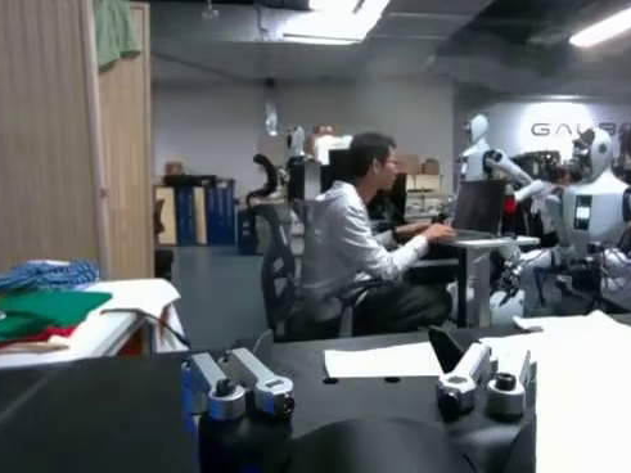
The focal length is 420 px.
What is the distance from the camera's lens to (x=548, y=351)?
56.0 centimetres

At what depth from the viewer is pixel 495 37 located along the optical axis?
486.9cm

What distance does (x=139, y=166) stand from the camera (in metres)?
2.089

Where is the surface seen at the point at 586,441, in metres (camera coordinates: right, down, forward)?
(0.260, 0.196, 0.388)

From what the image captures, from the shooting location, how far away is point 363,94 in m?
5.159

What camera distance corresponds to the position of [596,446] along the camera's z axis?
380 mm

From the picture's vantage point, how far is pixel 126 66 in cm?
200.8

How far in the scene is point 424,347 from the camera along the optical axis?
589mm

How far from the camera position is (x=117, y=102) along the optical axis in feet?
6.629

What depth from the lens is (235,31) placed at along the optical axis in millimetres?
4505
